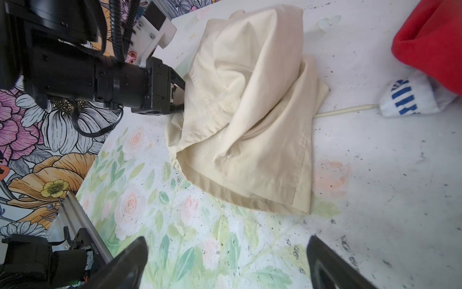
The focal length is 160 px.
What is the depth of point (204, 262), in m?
0.239
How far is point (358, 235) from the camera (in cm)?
17.0
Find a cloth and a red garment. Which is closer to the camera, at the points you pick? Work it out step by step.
Cloth: at (252, 158), depth: about 17.2 cm
Red garment: at (419, 42), depth: about 14.2 cm
Comparison: 14.2 < 17.2
Closer to the camera: red garment
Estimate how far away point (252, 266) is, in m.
0.208
